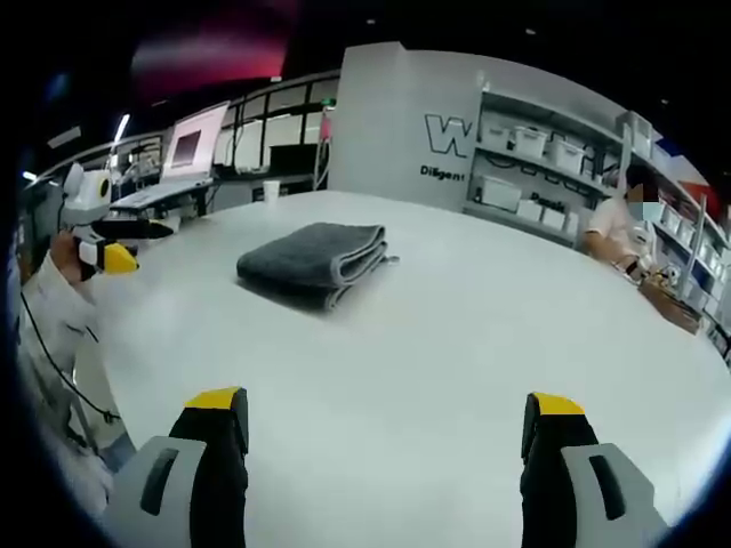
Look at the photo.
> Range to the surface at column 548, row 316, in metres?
0.314 m
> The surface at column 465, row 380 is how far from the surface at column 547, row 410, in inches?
5.7 in
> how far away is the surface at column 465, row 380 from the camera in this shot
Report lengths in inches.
8.1 in
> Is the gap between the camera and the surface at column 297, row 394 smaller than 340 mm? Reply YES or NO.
YES
